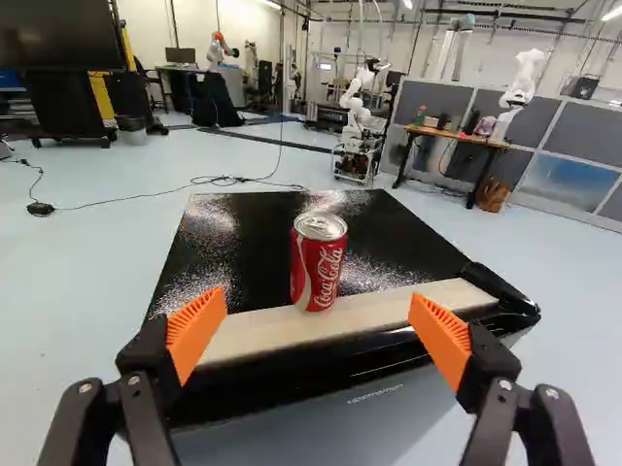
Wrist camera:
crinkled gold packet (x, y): can't see any crinkled gold packet
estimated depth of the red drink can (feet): 0.8
